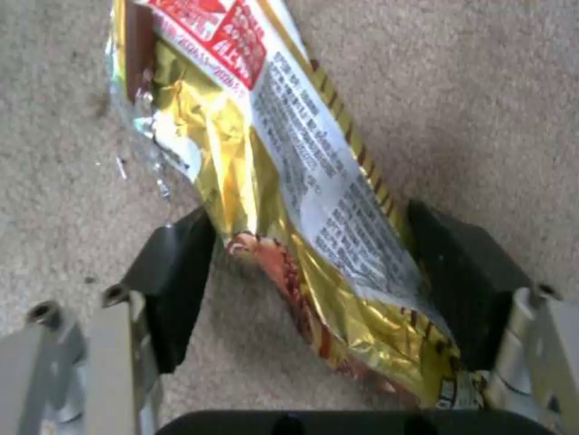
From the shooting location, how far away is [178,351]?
85mm

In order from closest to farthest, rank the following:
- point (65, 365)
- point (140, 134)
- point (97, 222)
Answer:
point (65, 365) → point (140, 134) → point (97, 222)

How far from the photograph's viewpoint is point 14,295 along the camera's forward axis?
12.0cm

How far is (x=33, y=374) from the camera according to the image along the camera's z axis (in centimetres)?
6.3

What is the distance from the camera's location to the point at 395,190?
0.12 metres

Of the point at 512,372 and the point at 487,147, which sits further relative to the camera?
the point at 487,147

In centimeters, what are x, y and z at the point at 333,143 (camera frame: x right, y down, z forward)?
(1.6, -2.0, 10.8)

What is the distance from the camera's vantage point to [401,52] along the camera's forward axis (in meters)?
0.12

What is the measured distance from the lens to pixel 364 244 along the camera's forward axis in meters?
0.11

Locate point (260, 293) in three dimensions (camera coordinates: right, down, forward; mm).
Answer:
(-12, 25, 125)

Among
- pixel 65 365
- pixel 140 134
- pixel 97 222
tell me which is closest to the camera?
pixel 65 365

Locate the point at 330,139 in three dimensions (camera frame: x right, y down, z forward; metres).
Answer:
(0.015, -0.021, 0.108)

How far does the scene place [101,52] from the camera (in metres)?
0.12

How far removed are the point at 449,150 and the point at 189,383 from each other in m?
0.13

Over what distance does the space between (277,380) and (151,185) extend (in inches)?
3.20

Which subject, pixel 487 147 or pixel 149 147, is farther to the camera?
pixel 487 147

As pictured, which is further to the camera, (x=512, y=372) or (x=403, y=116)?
(x=403, y=116)

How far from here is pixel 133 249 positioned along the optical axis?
12.1cm

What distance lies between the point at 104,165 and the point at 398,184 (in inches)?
4.75

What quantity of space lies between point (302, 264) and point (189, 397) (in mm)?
70

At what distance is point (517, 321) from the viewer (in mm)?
73

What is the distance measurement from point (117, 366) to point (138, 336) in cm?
1.0

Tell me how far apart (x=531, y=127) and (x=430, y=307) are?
76 millimetres
